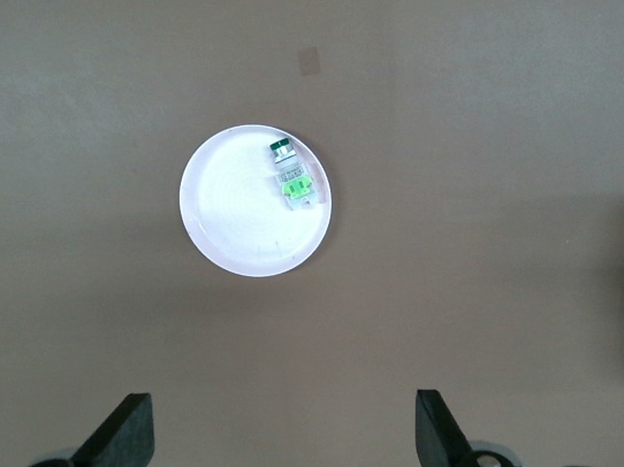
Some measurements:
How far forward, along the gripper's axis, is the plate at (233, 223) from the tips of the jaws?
Roughly 40.2 centimetres.
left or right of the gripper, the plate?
Left.
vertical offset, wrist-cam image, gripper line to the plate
3.9 centimetres up.
